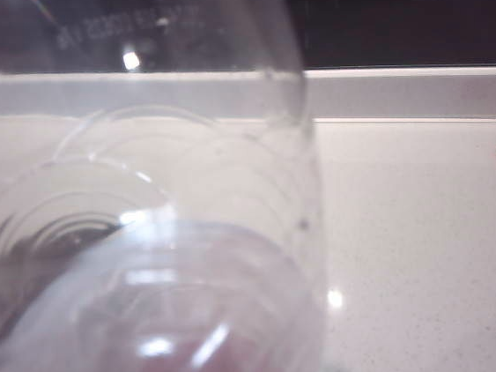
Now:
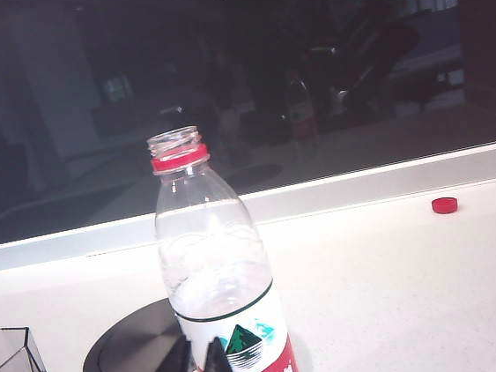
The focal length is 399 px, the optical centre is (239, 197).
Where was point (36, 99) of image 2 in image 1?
out of view
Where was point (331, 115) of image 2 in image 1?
out of view
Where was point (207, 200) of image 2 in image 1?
out of view
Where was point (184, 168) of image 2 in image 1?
out of view
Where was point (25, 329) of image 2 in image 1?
out of view
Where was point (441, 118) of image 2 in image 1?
out of view
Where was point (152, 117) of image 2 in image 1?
out of view
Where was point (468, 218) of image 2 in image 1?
out of view
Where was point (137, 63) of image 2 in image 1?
out of view
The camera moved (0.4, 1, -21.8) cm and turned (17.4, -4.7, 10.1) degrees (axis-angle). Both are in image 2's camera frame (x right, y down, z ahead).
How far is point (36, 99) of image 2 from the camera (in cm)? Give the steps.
In image 1: out of view, so can't triangulate
Estimated depth ≈ 70.6 cm
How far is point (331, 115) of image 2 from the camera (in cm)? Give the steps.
In image 1: out of view, so can't triangulate
Estimated depth ≈ 65.8 cm
